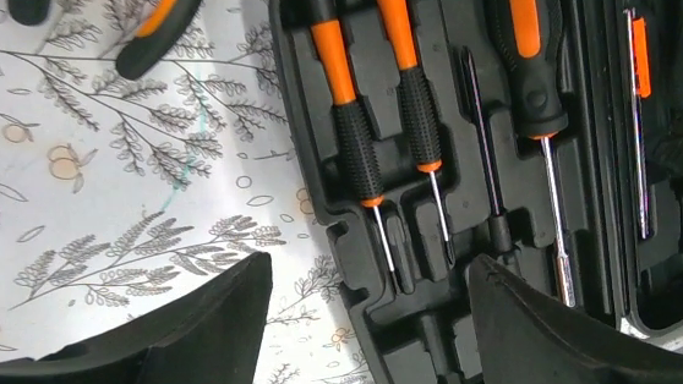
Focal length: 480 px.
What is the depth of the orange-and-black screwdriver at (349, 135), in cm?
19.5
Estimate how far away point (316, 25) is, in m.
0.180
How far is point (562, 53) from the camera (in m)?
0.221
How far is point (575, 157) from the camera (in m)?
0.239
